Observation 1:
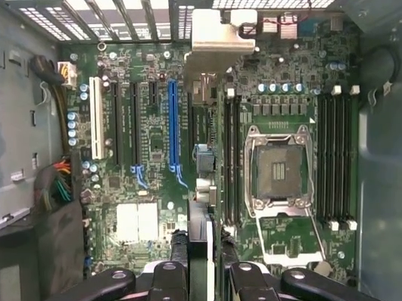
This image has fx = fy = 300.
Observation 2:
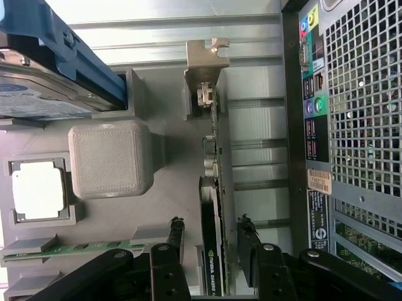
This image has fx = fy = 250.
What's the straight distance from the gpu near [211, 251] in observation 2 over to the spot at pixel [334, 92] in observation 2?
0.139 meters or so.
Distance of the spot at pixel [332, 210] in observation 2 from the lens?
It's about 0.221 meters away.
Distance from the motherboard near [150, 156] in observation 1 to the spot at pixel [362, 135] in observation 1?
approx 0.236 meters
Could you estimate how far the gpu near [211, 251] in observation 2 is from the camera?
About 0.160 meters from the camera.
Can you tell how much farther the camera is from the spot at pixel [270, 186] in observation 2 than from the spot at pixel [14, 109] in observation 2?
The spot at pixel [270, 186] in observation 2 is 0.079 meters farther back.
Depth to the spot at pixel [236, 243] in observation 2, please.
Around 0.240 meters.
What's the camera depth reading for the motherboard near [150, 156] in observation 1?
0.325 meters from the camera.
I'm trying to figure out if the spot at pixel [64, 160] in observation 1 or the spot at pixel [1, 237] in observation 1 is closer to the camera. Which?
The spot at pixel [1, 237] in observation 1 is nearer the lens.
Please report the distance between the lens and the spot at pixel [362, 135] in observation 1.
0.338 meters, roughly.
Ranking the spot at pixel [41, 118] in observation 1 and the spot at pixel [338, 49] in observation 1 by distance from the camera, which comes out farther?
Probably the spot at pixel [338, 49] in observation 1.
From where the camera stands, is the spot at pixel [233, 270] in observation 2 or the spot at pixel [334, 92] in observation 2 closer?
The spot at pixel [334, 92] in observation 2 is nearer the lens.
